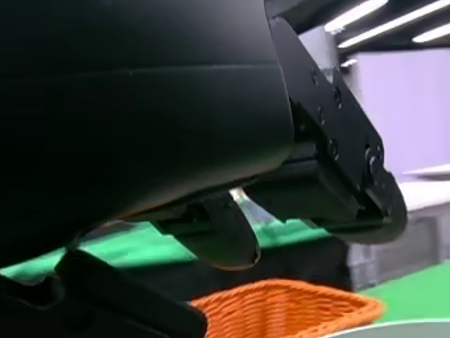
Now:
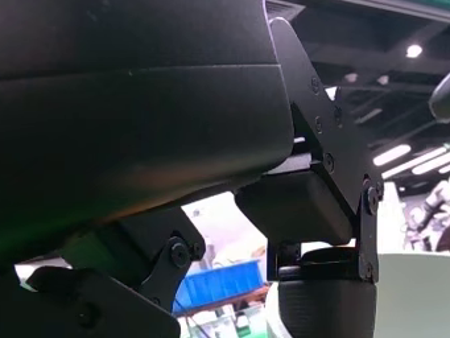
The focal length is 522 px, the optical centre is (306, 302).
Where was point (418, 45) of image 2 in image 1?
out of view
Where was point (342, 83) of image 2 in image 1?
out of view
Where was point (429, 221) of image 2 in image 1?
out of view
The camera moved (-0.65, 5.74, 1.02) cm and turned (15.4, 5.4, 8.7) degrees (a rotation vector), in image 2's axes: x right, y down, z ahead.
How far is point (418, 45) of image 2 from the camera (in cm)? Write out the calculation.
In image 1: out of view, so can't triangulate
Depth ≈ 439.0 cm
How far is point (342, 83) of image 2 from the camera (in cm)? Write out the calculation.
In image 1: out of view, so can't triangulate
Depth ≈ 464.8 cm
